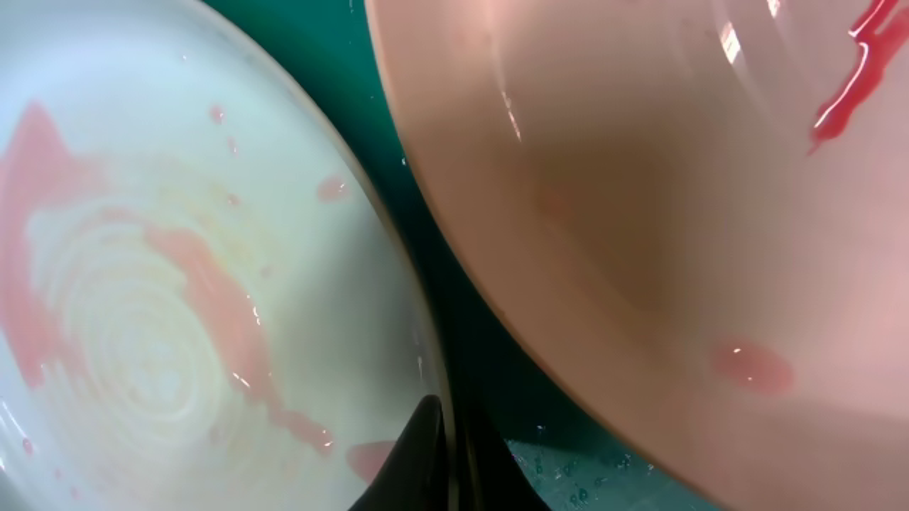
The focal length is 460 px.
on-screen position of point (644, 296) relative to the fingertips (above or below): Above.
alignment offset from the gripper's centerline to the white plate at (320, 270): Left: 1.1 inches / up: 1.0 inches.
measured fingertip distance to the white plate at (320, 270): 1.7 inches.
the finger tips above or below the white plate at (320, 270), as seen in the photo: Below.
